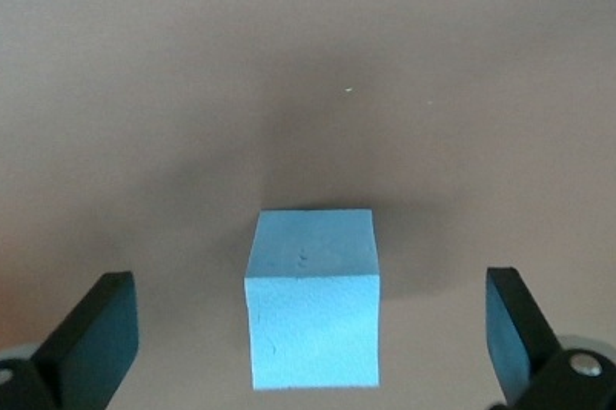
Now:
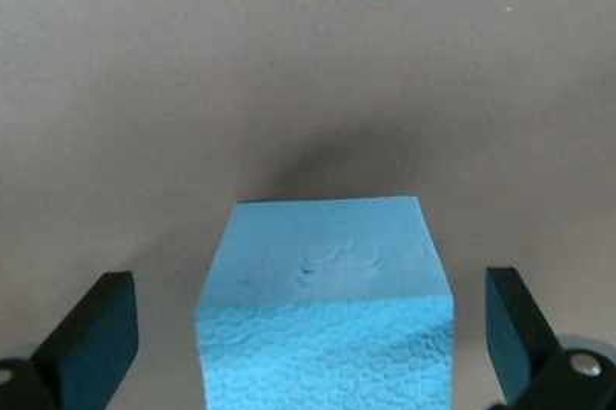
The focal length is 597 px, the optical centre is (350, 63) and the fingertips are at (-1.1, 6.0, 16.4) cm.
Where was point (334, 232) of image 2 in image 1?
[319, 233]
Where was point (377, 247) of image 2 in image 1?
[343, 244]
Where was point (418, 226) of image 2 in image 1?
[368, 230]
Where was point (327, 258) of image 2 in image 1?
[315, 250]
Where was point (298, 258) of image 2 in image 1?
[298, 249]
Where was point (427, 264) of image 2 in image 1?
[370, 256]
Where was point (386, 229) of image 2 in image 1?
[349, 232]
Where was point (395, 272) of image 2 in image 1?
[352, 260]
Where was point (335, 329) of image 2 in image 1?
[318, 296]
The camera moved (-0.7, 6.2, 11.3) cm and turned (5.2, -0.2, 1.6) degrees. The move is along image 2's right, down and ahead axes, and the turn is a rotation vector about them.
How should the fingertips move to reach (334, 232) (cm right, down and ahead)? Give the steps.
In image 1: (319, 233)
Lens distortion: small
Without the rotation = (319, 233) rotated by (-5.2, 0.2, -1.6) degrees = (326, 294)
Parallax in y = 294 - 232 = 62 px
Pixels from centre = 294 - 63 = 231 px
Depth = (focal length × move down - pixels from centre × move ahead) / parallax = (597 × 6.2 - 231 × 11.3) / 62 = (3701.4 - 2610.3) / 62 = 1091.1 / 62 = 17.6 cm
Right of the camera = (x - centre x) × depth / focal length = (334 - 350) × 17.6 / 597 = -0.5 cm
Down from the camera = (y - centre y) × depth / focal length = (232 - 63) × 17.6 / 597 = 5.0 cm
Offset = (right, down, depth) - fingertips = (-0.5, 5.0, 17.6) - (-1.1, 6.0, 16.4) = (0.6, -1.0, 1.2) cm
Between the fingers? maybe
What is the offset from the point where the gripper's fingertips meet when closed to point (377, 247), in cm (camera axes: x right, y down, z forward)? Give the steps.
In image 1: (343, 244)
Lens distortion: small
Without the rotation = (343, 244) rotated by (-5.2, 0.2, -1.6) degrees = (351, 305)
Parallax in y = 305 - 247 = 58 px
Pixels from centre = 305 - 63 = 242 px
Depth = (focal length × move down - pixels from centre × move ahead) / parallax = (597 × 6.2 - 242 × 11.3) / 58 = (3701.4 - 2734.6) / 58 = 966.8 / 58 = 16.7 cm
Right of the camera = (x - centre x) × depth / focal length = (377 - 350) × 16.7 / 597 = 0.8 cm
Down from the camera = (y - centre y) × depth / focal length = (247 - 63) × 16.7 / 597 = 5.1 cm
Offset = (right, down, depth) - fingertips = (0.8, 5.1, 16.7) - (-1.1, 6.0, 16.4) = (1.9, -0.9, 0.3) cm
Between the fingers? yes
